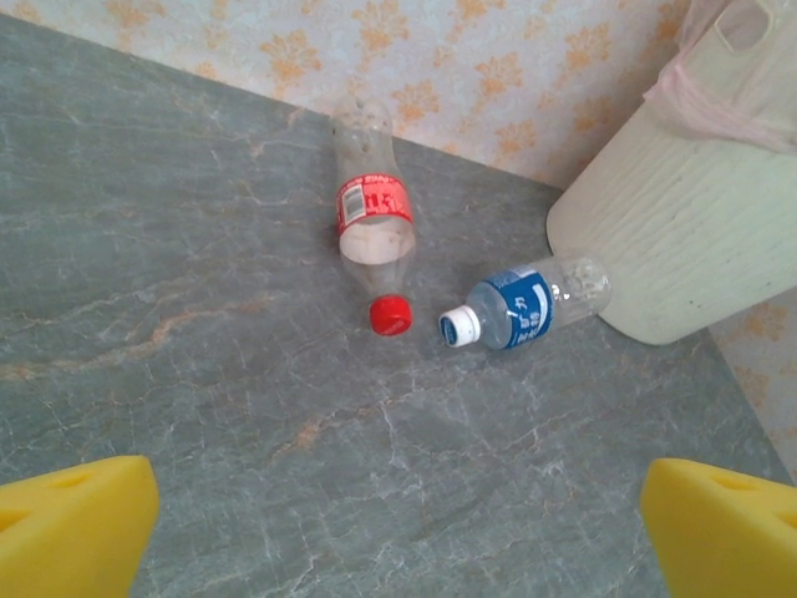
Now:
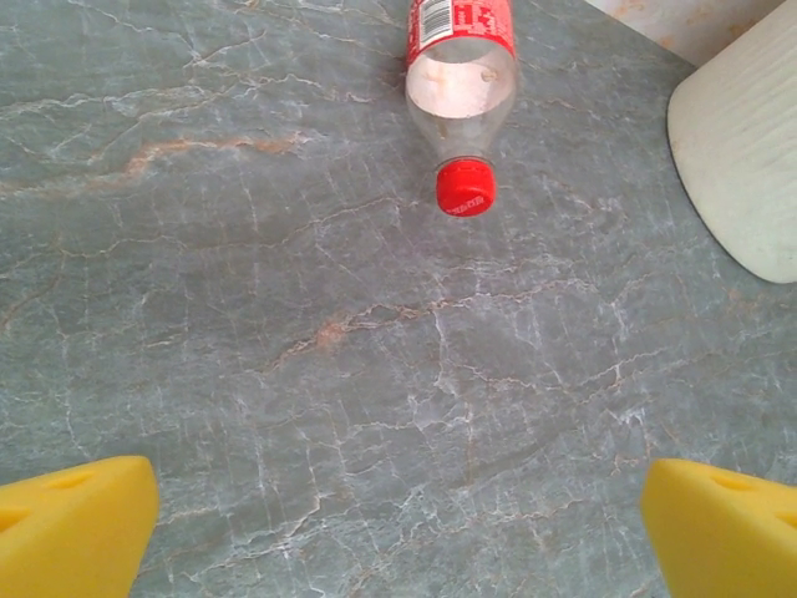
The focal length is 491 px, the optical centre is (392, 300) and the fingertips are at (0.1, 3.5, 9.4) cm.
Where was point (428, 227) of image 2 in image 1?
[369, 347]
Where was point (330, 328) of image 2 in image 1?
[306, 430]
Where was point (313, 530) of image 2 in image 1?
[310, 584]
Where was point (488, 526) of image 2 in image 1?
[446, 568]
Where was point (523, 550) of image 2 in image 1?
[478, 585]
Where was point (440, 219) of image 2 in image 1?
[377, 339]
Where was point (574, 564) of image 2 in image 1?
[522, 593]
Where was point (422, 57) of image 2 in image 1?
[348, 229]
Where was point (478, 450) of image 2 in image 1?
[431, 509]
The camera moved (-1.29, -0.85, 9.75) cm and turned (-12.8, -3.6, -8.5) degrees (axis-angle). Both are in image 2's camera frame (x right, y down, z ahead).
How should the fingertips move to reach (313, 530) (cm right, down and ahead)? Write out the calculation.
In image 1: (310, 584)
Lens distortion: small
With the camera's turn undone = (310, 584) rotated by (12.8, 3.6, 8.5) degrees = (318, 440)
Disparity in y = 440 - 530 = -90 px
Pixels from centre = 440 - 300 = 140 px
Depth = (focal length * move down - pixels from centre * move ahead) / disparity = (491 * (-0.85) - 140 * 9.75) / (-90) = (-417.35 - 1365) / (-90) = -1782.35 / (-90) = 19.8 cm
Right of the camera = (x - centre x) * depth / focal length = (313 - 392) * 19.8 / 491 = -3.2 cm
Down from the camera = (y - centre y) * depth / focal length = (530 - 300) * 19.8 / 491 = 9.3 cm
Offset = (right, down, depth) - fingertips = (-3.2, 9.3, 19.8) - (0.1, 3.5, 9.4) = (-3.3, 5.8, 10.4) cm
If I closed now, would that point be between the fingertips? no
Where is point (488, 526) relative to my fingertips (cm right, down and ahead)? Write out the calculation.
In image 1: (446, 568)
Lens distortion: small
With the camera's turn undone = (446, 568) rotated by (12.8, 3.6, 8.5) degrees = (442, 447)
Disparity in y = 447 - 526 = -79 px
Pixels from centre = 447 - 300 = 147 px
Depth = (focal length * move down - pixels from centre * move ahead) / disparity = (491 * (-0.85) - 147 * 9.75) / (-79) = (-417.35 - 1433.25) / (-79) = -1850.6 / (-79) = 23.4 cm
Right of the camera = (x - centre x) * depth / focal length = (488 - 392) * 23.4 / 491 = 4.6 cm
Down from the camera = (y - centre y) * depth / focal length = (526 - 300) * 23.4 / 491 = 10.8 cm
Offset = (right, down, depth) - fingertips = (4.6, 10.8, 23.4) - (0.1, 3.5, 9.4) = (4.5, 7.3, 14.0) cm
If I closed now, would that point be between the fingertips? no
